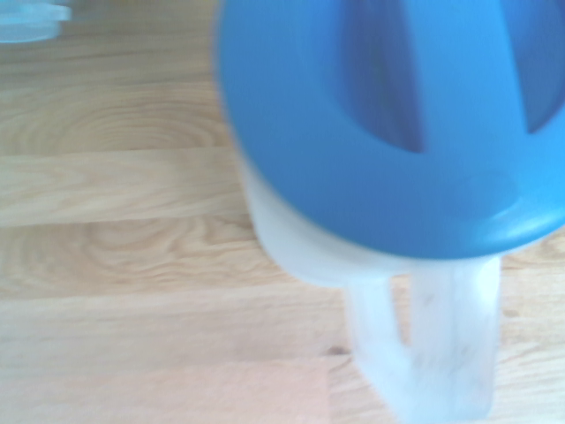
The surface at (18, 276) lies at roughly 14.9 in from the camera.
The surface at (161, 31) is at a depth of 16.1 in.
Straight-line distance, the surface at (553, 317) to the surface at (282, 323): 7.6 in.
Judging by eye, the surface at (83, 230) is 15.1 in from the camera.
The depth of the surface at (553, 317) is 15.1 in.
The picture puts the surface at (282, 323) at a depth of 15.0 in.
The vector from the surface at (131, 148) to the surface at (161, 31) has a length of 3.7 in.
